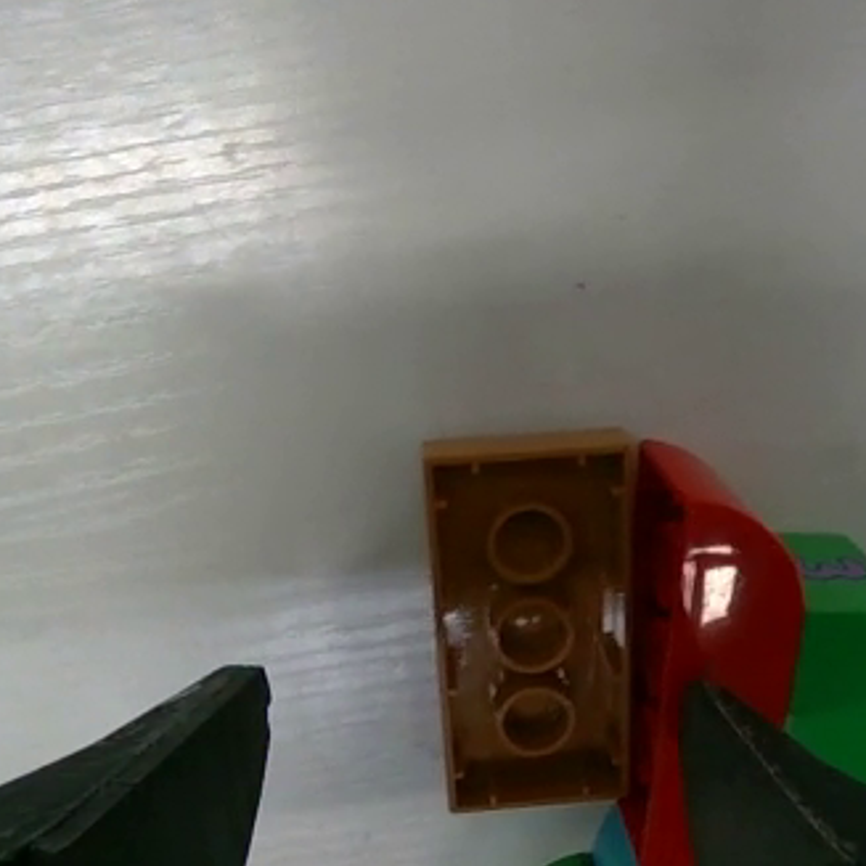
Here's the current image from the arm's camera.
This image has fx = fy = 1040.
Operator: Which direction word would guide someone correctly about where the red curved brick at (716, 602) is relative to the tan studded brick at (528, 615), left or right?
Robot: Right
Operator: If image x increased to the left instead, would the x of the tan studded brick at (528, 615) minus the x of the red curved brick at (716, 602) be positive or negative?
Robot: Positive
